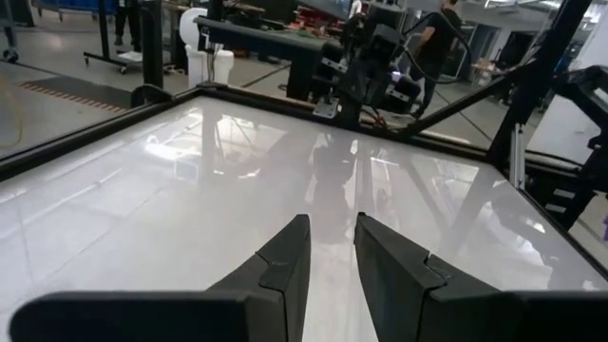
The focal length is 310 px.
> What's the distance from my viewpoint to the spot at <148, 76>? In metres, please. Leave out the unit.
2.358
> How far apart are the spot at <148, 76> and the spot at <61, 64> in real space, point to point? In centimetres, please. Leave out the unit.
204.5
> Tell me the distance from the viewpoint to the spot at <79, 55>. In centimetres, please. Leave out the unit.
393.5
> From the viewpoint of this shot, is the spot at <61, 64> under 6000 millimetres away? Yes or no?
Yes
